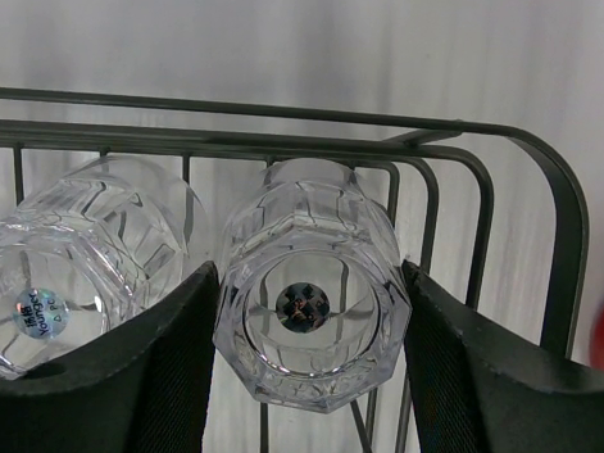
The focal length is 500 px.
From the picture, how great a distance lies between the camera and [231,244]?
140 millimetres

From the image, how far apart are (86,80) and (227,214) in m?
0.076

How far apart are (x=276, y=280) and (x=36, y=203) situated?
6.3 cm

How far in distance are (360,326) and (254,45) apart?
121mm

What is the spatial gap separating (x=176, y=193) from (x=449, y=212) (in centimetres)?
11.4

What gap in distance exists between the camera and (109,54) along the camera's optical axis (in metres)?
0.192

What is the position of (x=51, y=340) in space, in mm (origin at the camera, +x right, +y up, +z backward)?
(-61, -28, -124)

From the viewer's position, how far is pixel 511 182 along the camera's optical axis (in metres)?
0.212

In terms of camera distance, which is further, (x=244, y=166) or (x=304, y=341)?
(x=244, y=166)

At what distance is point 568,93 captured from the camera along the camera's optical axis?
203 mm

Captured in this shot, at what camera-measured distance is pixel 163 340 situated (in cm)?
9.2

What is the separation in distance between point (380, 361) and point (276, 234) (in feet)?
0.136

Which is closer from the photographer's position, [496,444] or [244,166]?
[496,444]

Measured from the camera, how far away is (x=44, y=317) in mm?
122

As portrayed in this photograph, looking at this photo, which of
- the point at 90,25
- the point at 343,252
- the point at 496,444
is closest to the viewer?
the point at 496,444

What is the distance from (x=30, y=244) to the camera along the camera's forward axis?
0.115m

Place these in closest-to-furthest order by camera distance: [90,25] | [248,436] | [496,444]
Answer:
[496,444] < [90,25] < [248,436]

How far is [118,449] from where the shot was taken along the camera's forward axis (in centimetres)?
7.2

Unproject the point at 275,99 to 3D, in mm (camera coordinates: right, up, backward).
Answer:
(-11, 51, -199)

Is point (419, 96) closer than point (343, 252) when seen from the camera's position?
No

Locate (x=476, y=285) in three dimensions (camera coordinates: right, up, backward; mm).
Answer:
(78, -26, -223)

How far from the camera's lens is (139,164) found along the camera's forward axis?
185mm

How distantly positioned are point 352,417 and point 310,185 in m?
0.140
